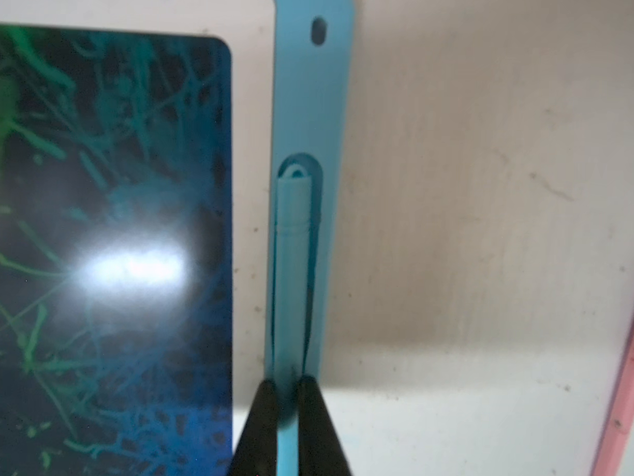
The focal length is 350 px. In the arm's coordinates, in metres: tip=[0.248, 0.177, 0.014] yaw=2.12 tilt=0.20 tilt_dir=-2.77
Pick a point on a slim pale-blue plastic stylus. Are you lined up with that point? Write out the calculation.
Slim pale-blue plastic stylus: at (292, 274)
Spot straight below the gripper: (279, 391)
Error right in the picture: about 0.003 m
Error up in the picture: about 0.034 m
Picture right, in the arm's axes = (cos(yaw), sin(yaw)) = (cos(2.12), sin(2.12)) = (-0.522, 0.853)
Picture up, in the arm's axes = (-sin(yaw), cos(yaw)) = (-0.853, -0.522)
Move = error right * picture right + error up * picture up = 0.003 * (-0.522, 0.853) + 0.034 * (-0.853, -0.522) = (-0.031, -0.015) m
New position = tip + move = (0.248, 0.177) + (-0.031, -0.015) = (0.217, 0.162) m
Length of the move = sqrt((-0.031)^2 + (-0.015)^2) = 0.034 m
Lined up (within 0.02 m)? 0.034 >= 0.02, so no
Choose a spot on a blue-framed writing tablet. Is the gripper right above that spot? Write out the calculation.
Blue-framed writing tablet: at (312, 85)
Spot straight below the gripper: (279, 391)
Error right in the picture: about 0.006 m
Error up in the picture: about 0.077 m
Picture right, in the arm's axes = (cos(yaw), sin(yaw)) = (cos(2.12), sin(2.12)) = (-0.522, 0.853)
Picture up, in the arm's axes = (-sin(yaw), cos(yaw)) = (-0.853, -0.522)
Move = error right * picture right + error up * picture up = 0.006 * (-0.522, 0.853) + 0.077 * (-0.853, -0.522) = (-0.069, -0.035) m
New position = tip + move = (0.248, 0.177) + (-0.069, -0.035) = (0.179, 0.142) m
Length of the move = sqrt((-0.069)^2 + (-0.035)^2) = 0.077 m
Lined up (within 0.02 m)? 0.077 >= 0.02, so no
